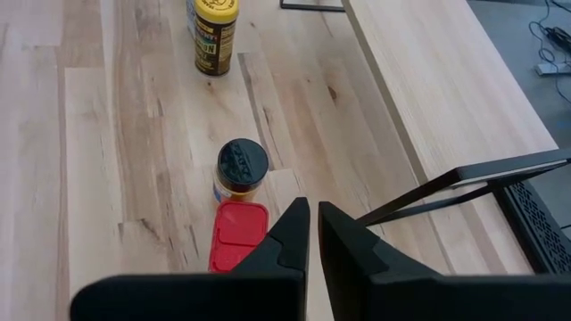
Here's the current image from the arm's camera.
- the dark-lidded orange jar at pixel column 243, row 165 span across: 0.043 m
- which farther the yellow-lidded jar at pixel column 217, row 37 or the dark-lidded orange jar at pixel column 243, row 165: the yellow-lidded jar
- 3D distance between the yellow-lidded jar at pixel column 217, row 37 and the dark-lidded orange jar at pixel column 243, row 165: 0.187 m
